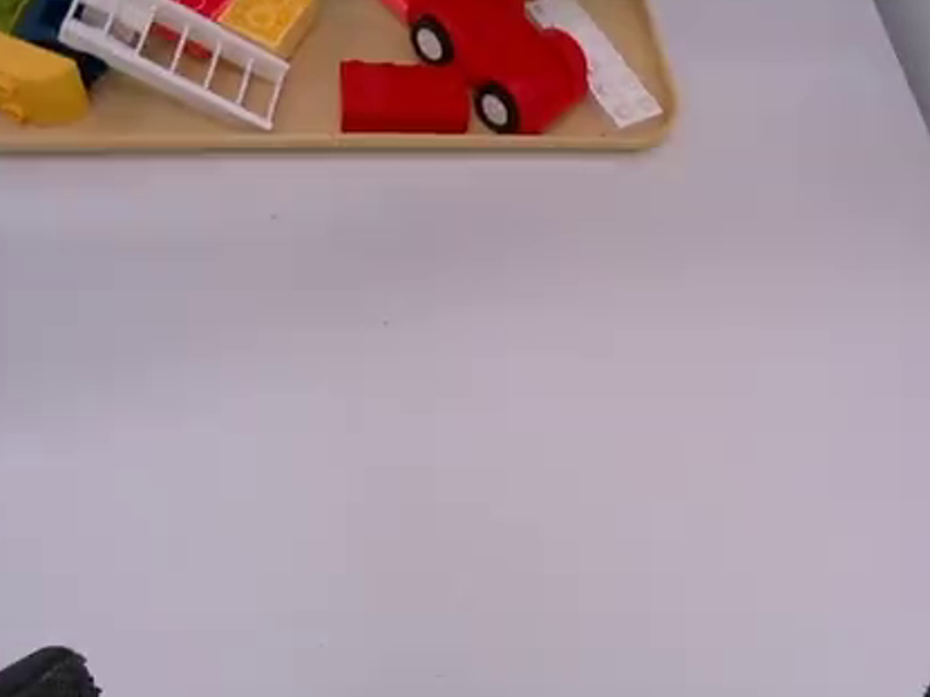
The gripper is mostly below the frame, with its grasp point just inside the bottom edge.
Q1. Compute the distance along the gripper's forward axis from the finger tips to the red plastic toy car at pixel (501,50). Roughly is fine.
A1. 41 centimeters

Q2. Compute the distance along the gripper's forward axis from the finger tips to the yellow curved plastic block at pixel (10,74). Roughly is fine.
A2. 32 centimeters

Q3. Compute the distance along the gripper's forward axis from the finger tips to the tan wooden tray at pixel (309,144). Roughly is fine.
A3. 36 centimeters

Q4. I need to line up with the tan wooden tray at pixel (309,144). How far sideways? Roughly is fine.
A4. Left: 10 centimeters

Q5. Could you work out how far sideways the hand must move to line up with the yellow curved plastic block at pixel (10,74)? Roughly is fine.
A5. Left: 22 centimeters

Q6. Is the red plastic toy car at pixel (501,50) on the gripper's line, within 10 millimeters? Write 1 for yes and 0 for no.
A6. 0

